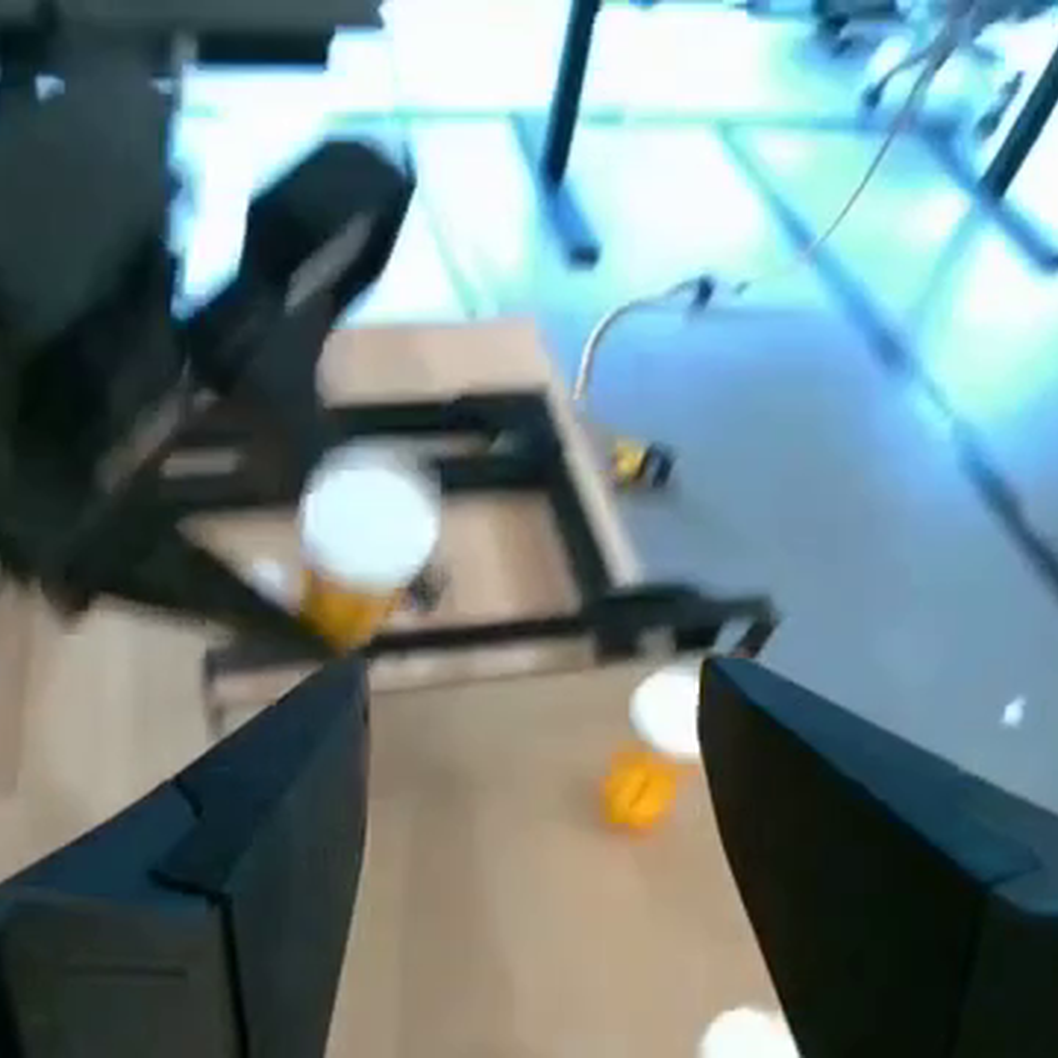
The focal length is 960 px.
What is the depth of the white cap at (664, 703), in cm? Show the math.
Physical size ~ 2.5 cm
Edges: (664, 668), (664, 753)
Apparent size = 753 - 668 = 85 px
Depth = focal length * physical size / apparent size = 960 * 2.5 / 85 = 28.2 cm
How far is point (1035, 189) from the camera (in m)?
2.875
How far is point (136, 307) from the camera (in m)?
0.213
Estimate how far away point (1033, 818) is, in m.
0.067
